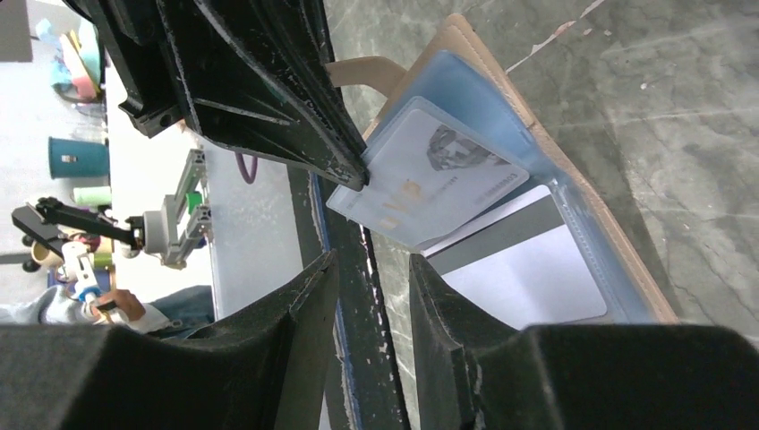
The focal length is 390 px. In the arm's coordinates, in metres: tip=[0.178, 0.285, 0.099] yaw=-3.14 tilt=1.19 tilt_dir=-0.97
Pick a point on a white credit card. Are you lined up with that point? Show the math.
White credit card: at (404, 197)
Where the gripper would land if lowered vertically: (484, 252)
Offset right in the picture ≈ -0.016 m
Offset up in the picture ≈ 0.026 m
Picture right, in the arm's axes = (cos(yaw), sin(yaw)) = (cos(-3.14), sin(-3.14)) = (-1.000, -0.002)
Picture up, in the arm's axes = (-sin(yaw), cos(yaw)) = (0.002, -1.000)
Move = offset right × picture right + offset up × picture up = -0.016 × (-1.000, -0.002) + 0.026 × (0.002, -1.000) = (0.016, -0.026) m
Target = tip + move = (0.178, 0.285) + (0.016, -0.026) = (0.194, 0.259) m
Length of the move = √(0.016² + (-0.026)²) = 0.031 m
Lined up (within 0.02 m)? 0.031 ≥ 0.02, so no
